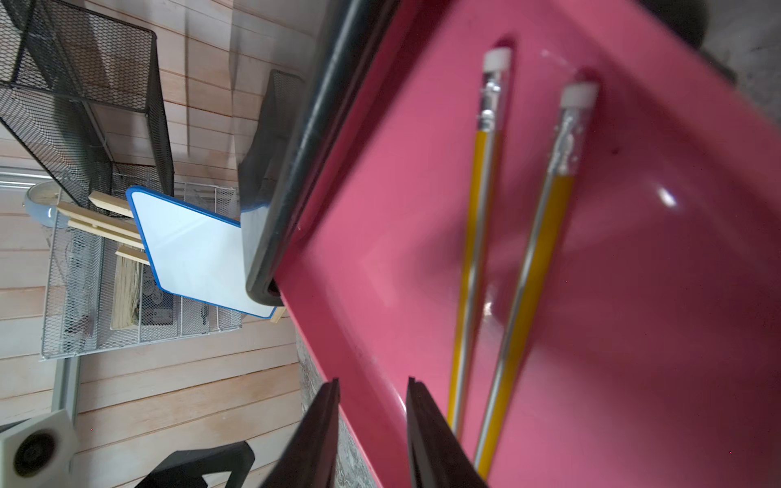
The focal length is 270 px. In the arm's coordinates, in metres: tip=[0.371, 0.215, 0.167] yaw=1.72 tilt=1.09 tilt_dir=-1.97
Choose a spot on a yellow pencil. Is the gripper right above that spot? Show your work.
Yellow pencil: pixel (579, 95)
Where the gripper would land: (461, 368)
Offset right in the image ≈ 0.053 m
Offset up in the image ≈ 0.081 m
Image right, in the arm's axes = (cos(yaw), sin(yaw)) = (cos(1.72), sin(1.72)) = (-0.149, 0.989)
Image up, in the arm's axes = (-sin(yaw), cos(yaw)) = (-0.989, -0.149)
Move = offset right × image right + offset up × image up = 0.053 × (-0.149, 0.989) + 0.081 × (-0.989, -0.149) = (-0.088, 0.040) m
Goal = tip + move = (0.371, 0.215) + (-0.088, 0.040) = (0.283, 0.255) m
Distance to move = √((-0.088)² + 0.040²) = 0.097 m
Lined up (within 0.02 m)? 0.097 ≥ 0.02, so no
